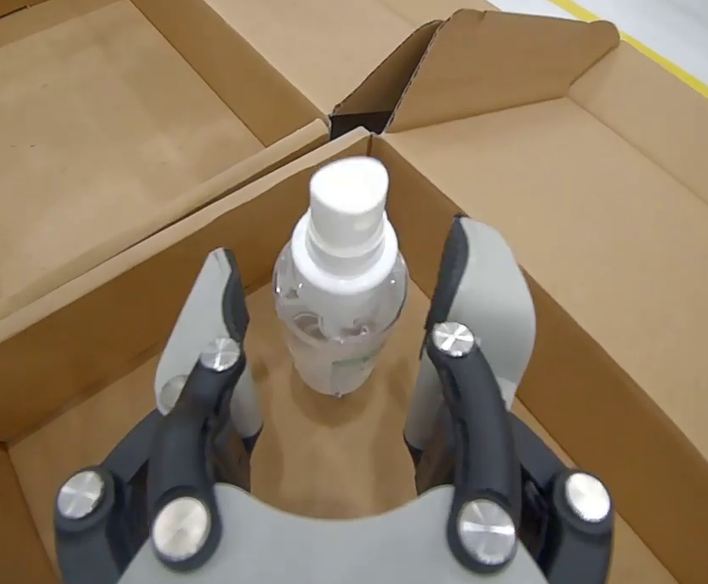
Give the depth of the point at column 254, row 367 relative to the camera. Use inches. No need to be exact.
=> Maybe 8 inches.
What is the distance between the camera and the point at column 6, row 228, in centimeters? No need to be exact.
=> I'd say 22 centimeters.
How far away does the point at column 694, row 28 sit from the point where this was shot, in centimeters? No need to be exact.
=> Roughly 149 centimeters.
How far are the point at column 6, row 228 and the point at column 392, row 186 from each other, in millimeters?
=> About 223 millimeters apart.
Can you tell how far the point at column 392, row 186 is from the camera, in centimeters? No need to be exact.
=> The depth is 19 centimeters.
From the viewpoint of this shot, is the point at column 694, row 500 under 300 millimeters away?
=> yes
